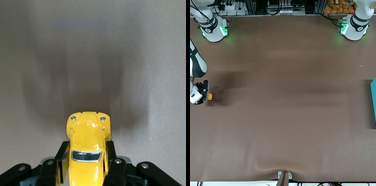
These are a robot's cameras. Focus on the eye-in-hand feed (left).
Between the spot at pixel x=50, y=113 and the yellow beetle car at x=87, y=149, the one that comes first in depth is the yellow beetle car at x=87, y=149.
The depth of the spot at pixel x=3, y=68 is 17 cm.
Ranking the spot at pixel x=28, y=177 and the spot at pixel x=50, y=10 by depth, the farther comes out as the spot at pixel x=50, y=10.
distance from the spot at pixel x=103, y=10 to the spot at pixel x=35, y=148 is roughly 17 cm
